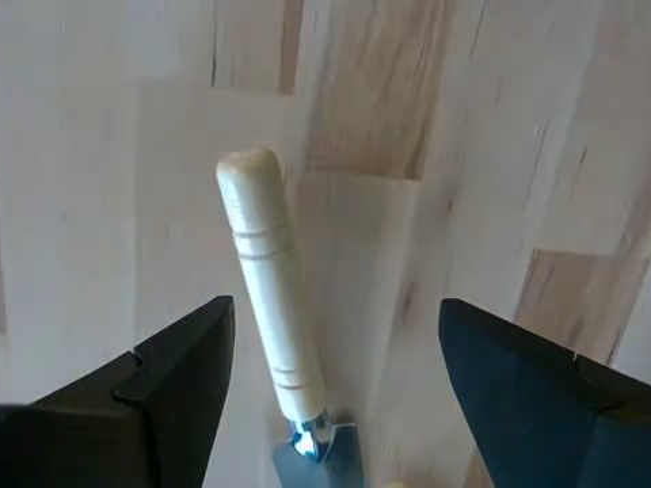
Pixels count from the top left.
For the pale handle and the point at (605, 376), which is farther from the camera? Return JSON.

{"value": "pale handle"}

